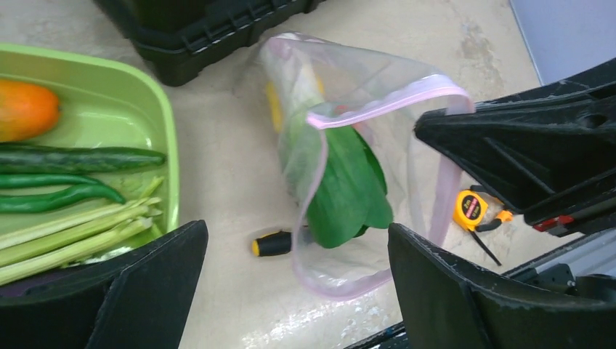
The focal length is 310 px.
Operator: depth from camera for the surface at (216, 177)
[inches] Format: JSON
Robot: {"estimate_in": 15.8}
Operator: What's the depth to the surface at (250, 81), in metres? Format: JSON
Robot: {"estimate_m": 0.443}
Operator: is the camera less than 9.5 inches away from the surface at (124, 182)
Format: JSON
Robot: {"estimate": false}
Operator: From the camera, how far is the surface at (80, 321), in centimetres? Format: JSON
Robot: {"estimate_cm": 6.6}
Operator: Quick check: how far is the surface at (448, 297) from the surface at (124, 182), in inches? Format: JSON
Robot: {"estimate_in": 14.7}
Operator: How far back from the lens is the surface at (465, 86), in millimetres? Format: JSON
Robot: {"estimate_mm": 580}
